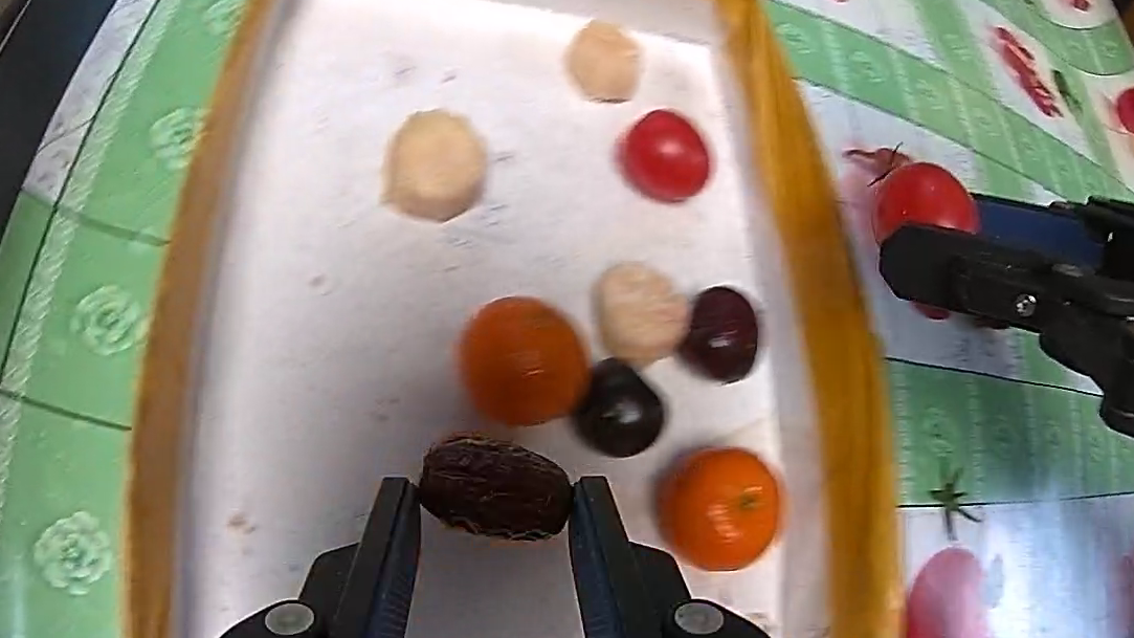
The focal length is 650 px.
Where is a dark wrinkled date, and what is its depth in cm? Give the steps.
Position in the image: (485, 486)
Edges: (483, 536), (508, 442)
Size in the image = √((508 - 483)² + (536 - 442)²) = 97 px
Physical size ≈ 1.8 cm
Depth = focal length × physical size / size in the image = 650 × 1.8 / 97 = 12.1 cm
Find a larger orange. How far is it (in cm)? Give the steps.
Position in the image: (520, 349)
Edges: (501, 298), (543, 422)
Size in the image = √((543 - 501)² + (422 - 298)²) = 131 px
Physical size ≈ 3.4 cm
Depth = focal length × physical size / size in the image = 650 × 3.4 / 131 = 16.9 cm
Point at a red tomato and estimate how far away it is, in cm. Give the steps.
Position in the image: (666, 155)
Edges: (633, 125), (698, 191)
Size in the image = √((698 - 633)² + (191 - 125)²) = 93 px
Physical size ≈ 3.1 cm
Depth = focal length × physical size / size in the image = 650 × 3.1 / 93 = 21.7 cm
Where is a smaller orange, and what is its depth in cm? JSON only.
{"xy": [718, 501], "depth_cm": 15.9}
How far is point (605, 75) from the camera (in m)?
0.218
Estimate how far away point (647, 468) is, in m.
0.187
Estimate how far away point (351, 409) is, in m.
0.177
